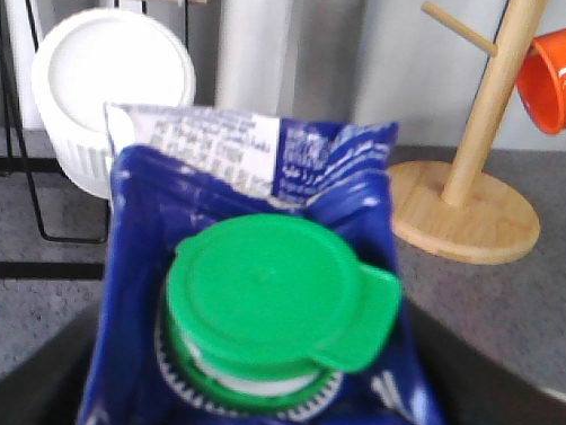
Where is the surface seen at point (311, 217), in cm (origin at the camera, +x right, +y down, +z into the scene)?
(0.5, 0.1, 10.0)

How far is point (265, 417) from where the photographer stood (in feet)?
0.26

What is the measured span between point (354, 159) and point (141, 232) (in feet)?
0.13

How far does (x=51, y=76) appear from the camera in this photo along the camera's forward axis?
0.25m

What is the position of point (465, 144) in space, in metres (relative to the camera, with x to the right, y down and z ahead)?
(0.141, -0.053, 0.434)

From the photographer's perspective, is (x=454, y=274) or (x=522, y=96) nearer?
(x=454, y=274)

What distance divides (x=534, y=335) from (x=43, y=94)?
1.037 feet

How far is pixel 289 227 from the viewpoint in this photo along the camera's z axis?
0.09 m

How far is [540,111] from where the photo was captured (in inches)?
16.38

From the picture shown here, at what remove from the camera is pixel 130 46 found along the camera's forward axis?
263mm

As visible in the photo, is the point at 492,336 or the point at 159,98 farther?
the point at 492,336

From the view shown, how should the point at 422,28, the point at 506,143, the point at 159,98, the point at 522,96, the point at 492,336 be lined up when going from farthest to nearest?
the point at 506,143, the point at 422,28, the point at 522,96, the point at 492,336, the point at 159,98

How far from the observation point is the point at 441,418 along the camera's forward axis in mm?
81

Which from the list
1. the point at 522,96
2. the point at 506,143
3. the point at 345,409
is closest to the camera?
the point at 345,409

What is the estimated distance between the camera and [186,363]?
8.1cm

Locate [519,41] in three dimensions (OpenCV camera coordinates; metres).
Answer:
(0.155, -0.113, 0.368)

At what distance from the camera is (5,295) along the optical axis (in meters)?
0.34

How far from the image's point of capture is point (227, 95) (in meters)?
0.49

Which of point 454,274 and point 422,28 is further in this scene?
point 422,28

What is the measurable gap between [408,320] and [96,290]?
29.3 centimetres

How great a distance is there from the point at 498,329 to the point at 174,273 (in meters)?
0.32

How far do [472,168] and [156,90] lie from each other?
276mm
